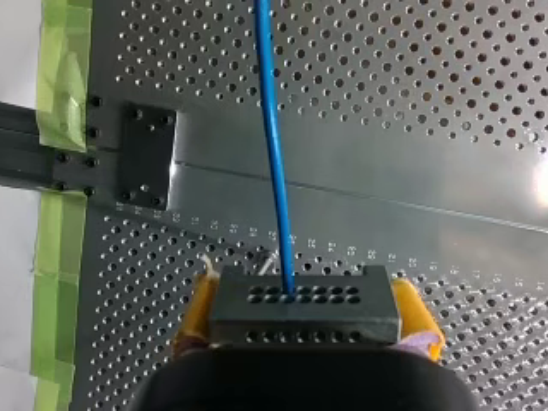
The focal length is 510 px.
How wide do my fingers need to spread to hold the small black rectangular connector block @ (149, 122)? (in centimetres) Probably around 5.4 cm.
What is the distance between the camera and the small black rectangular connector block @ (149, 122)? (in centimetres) It's about 49.9 cm away.
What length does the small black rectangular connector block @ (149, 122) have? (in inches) It's about 3.8 in long.
